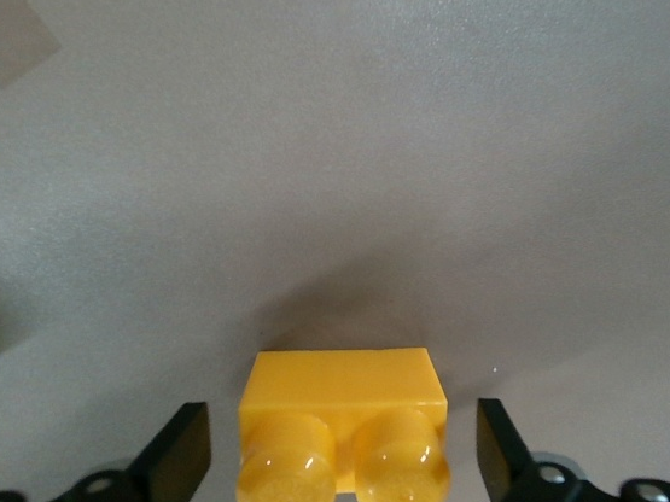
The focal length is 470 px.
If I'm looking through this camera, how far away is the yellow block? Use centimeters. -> about 13.9 centimeters
